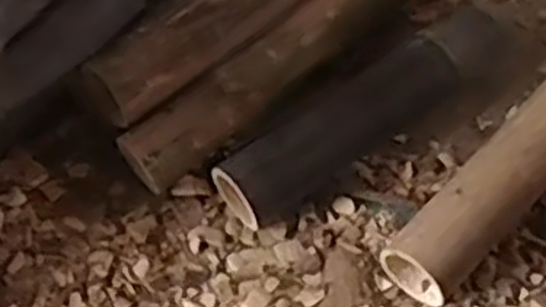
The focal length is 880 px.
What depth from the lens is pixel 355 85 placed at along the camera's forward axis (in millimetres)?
700

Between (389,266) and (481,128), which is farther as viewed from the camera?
(481,128)

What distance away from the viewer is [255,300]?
0.651 metres

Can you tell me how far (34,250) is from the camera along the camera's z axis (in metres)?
0.677

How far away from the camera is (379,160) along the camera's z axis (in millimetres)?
718

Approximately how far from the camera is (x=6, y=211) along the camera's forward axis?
69.5 centimetres

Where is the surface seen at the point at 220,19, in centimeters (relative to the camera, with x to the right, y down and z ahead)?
(-4.2, -10.6, 69.4)

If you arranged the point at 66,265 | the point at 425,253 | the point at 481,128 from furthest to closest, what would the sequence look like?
the point at 481,128
the point at 66,265
the point at 425,253

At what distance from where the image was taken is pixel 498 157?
2.136 ft

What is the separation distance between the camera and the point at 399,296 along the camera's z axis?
650 millimetres

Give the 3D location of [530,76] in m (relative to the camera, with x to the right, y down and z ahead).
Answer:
(0.224, -0.067, 0.766)

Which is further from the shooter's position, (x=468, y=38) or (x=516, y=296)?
(x=468, y=38)

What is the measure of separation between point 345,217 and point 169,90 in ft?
0.550

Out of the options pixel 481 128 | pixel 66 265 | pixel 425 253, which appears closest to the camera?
pixel 425 253

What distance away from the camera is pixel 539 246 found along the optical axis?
67.3 centimetres

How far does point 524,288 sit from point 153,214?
0.285 meters

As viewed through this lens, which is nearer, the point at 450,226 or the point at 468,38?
the point at 450,226

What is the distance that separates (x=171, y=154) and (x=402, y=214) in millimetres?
185

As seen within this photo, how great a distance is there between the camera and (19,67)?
71.2cm

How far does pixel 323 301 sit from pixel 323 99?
15.8 centimetres

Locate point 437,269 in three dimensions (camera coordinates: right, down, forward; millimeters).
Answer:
(112, 79, 601)

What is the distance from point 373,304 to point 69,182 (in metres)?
0.262
